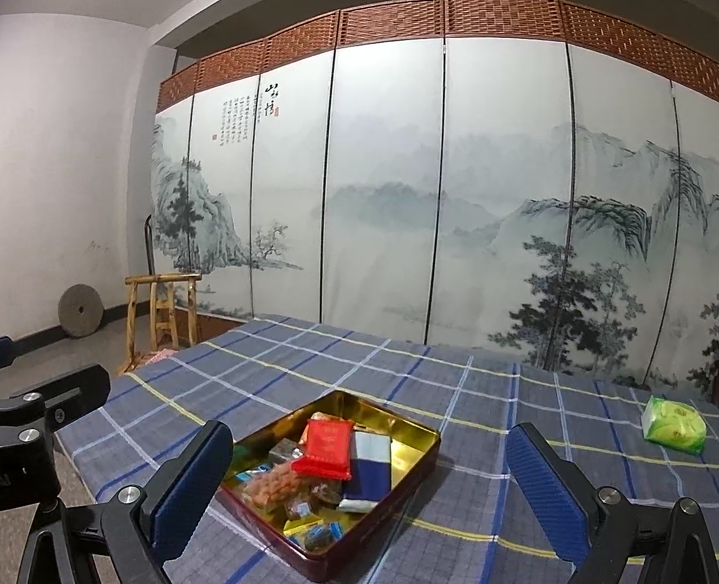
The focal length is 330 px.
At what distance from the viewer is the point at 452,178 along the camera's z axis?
1.16 metres

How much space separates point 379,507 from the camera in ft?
0.86

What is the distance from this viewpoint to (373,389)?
58.1 cm

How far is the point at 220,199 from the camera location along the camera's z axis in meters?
1.72

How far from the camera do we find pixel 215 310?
6.290 ft

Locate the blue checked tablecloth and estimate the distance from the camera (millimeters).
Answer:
[475,556], 238 millimeters

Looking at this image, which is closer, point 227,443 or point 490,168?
point 227,443

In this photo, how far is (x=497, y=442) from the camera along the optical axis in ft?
1.39

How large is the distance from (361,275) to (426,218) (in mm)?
363

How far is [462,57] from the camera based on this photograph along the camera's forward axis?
104.1cm

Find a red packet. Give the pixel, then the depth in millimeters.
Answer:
[326, 445], 344 millimeters

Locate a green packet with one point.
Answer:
(673, 425)

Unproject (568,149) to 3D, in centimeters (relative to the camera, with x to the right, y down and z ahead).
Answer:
(72.6, -52.8, 94.1)

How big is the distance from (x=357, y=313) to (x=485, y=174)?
782 millimetres

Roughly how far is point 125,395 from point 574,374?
54.63 inches

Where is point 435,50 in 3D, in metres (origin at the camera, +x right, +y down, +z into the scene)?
(0.296, -0.999, 1.077)

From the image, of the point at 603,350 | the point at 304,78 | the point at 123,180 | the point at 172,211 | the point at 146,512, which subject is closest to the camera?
the point at 146,512

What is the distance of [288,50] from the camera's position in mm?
1376

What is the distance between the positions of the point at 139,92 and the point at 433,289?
3369 millimetres

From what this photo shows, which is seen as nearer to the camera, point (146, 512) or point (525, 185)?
point (146, 512)
